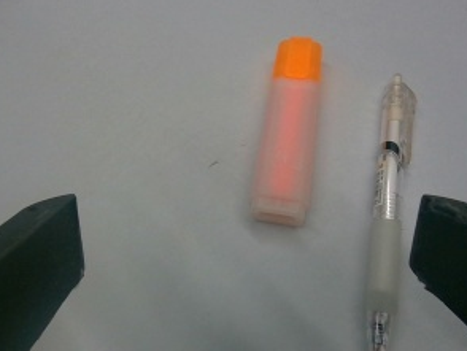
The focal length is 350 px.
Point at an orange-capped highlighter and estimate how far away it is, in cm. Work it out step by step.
Position in the image: (281, 183)
Endpoints: (264, 126), (315, 134)
Size in pixels = √((315 - 264)² + (134 - 126)²) = 52 px
Physical size ≈ 2.4 cm
Depth = focal length × physical size / size in pixels = 350 × 2.4 / 52 = 16.2 cm
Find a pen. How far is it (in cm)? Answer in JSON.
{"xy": [399, 102], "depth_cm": 18.4}
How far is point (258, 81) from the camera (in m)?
0.20
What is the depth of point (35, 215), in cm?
7.6
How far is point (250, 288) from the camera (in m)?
0.14
